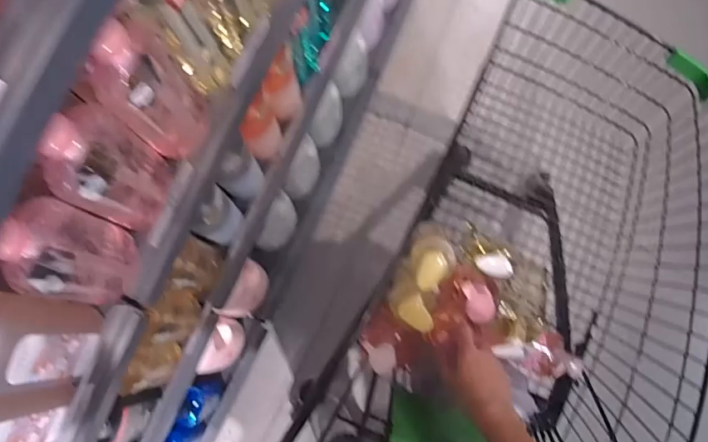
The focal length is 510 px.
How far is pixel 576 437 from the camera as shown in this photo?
75.6 centimetres

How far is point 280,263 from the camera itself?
1.178 meters

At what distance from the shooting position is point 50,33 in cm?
25.0

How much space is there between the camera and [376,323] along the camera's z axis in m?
0.766

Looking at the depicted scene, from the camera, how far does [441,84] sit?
1.439 m

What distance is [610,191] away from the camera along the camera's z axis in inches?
34.82

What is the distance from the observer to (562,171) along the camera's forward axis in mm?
901

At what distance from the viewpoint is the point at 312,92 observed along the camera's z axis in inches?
37.61

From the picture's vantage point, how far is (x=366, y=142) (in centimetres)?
135.9
